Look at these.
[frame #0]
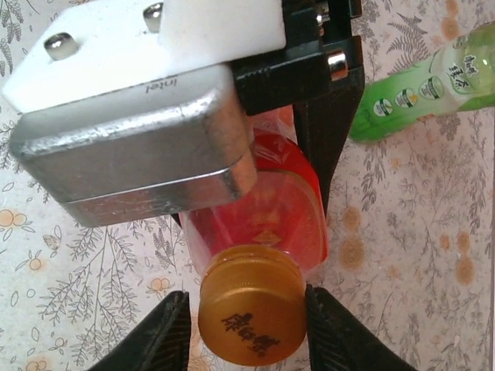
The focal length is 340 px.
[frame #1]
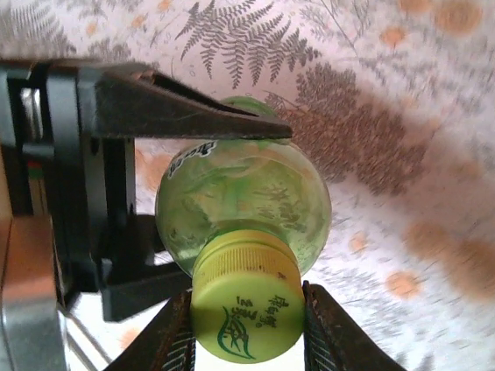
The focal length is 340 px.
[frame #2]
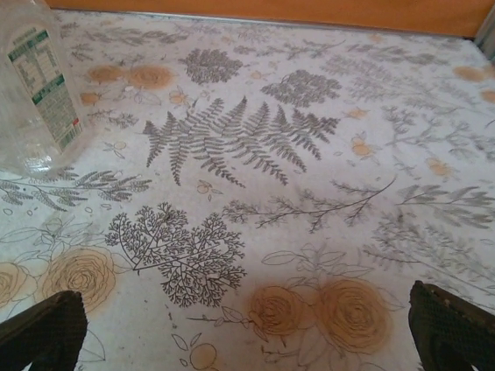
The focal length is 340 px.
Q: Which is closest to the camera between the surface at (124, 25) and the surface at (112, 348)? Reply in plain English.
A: Between the surface at (124, 25) and the surface at (112, 348), the one that comes first in depth is the surface at (112, 348).
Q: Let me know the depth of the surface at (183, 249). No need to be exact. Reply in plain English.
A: Measured from the camera, the surface at (183, 249) is 0.19 metres away.
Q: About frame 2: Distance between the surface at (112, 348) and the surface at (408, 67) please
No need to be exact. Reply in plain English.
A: In the real scene, the surface at (112, 348) and the surface at (408, 67) are separated by 0.36 metres, point to point.
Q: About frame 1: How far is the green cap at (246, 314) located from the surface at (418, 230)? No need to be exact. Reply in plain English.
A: distance from the green cap at (246, 314) to the surface at (418, 230) is roughly 0.23 metres
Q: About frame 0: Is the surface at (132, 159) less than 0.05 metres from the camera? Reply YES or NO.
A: NO
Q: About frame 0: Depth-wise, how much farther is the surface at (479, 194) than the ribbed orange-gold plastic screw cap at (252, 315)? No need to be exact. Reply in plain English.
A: Relative to the ribbed orange-gold plastic screw cap at (252, 315), the surface at (479, 194) is further back by 0.42 metres.
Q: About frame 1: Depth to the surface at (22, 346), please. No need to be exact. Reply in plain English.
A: Looking through the camera, the surface at (22, 346) is about 0.06 metres away.
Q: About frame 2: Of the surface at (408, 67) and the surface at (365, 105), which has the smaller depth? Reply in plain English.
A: Between the surface at (408, 67) and the surface at (365, 105), the one more in the foreground is the surface at (365, 105).
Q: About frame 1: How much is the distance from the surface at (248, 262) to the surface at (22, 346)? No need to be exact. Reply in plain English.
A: The surface at (22, 346) lies at a distance from the surface at (248, 262) of about 0.05 metres.
